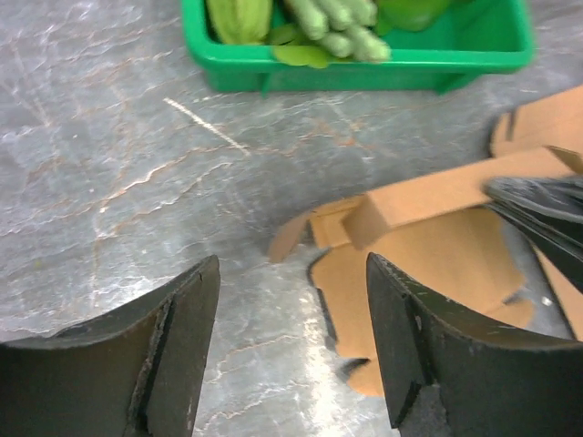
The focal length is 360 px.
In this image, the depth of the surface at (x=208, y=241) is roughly 24 cm.
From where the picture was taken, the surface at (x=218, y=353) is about 23 cm away.
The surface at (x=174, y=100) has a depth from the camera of 25 cm.
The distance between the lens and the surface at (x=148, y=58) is 25 cm.
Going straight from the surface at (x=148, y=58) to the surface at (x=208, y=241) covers 14 cm.
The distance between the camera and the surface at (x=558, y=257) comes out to 18 cm.
